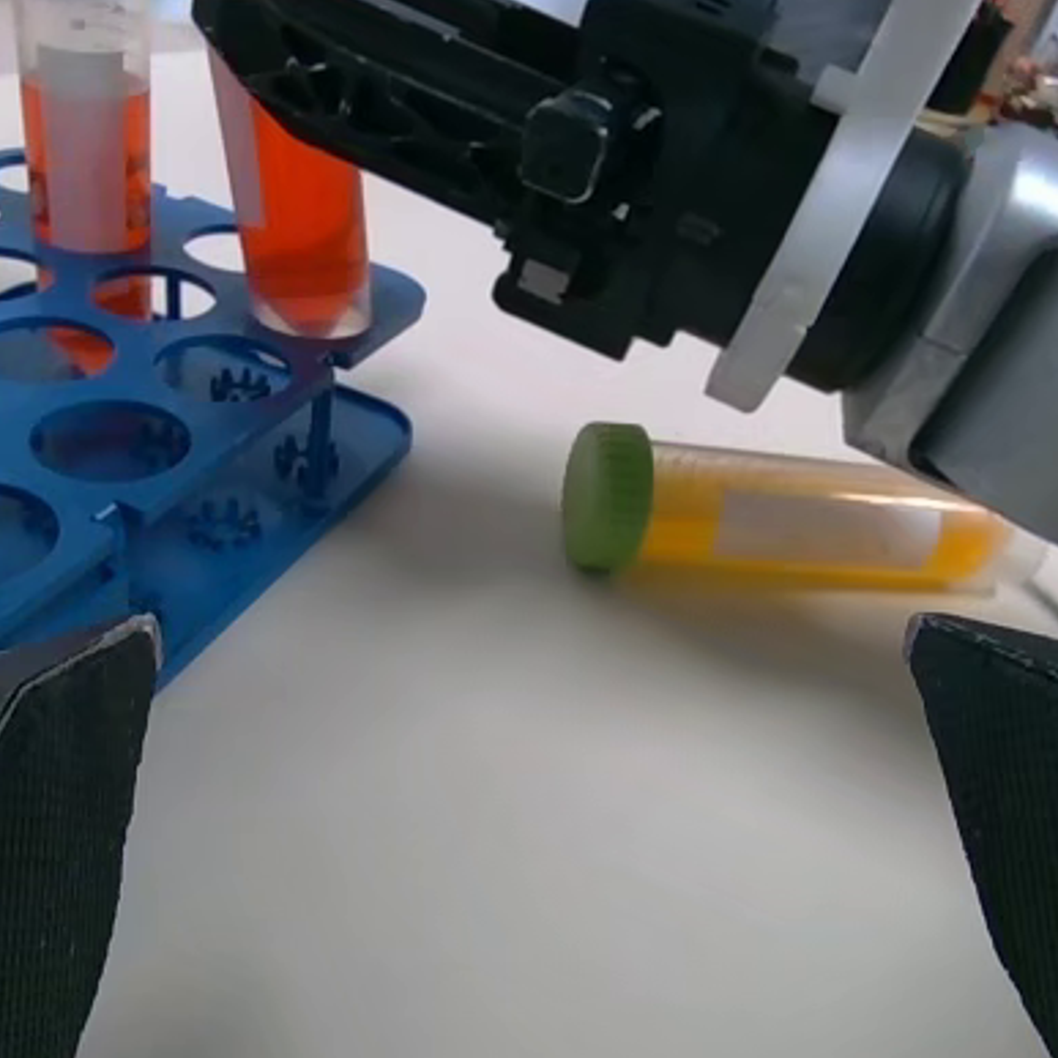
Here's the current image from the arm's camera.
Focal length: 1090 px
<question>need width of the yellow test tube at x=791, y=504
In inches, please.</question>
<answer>1.2 in</answer>
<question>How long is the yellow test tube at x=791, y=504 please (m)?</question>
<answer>0.109 m</answer>
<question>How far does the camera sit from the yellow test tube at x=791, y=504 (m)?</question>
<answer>0.247 m</answer>
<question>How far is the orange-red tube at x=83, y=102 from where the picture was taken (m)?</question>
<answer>0.235 m</answer>
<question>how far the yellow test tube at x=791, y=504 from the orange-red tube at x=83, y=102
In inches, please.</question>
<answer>7.1 in</answer>
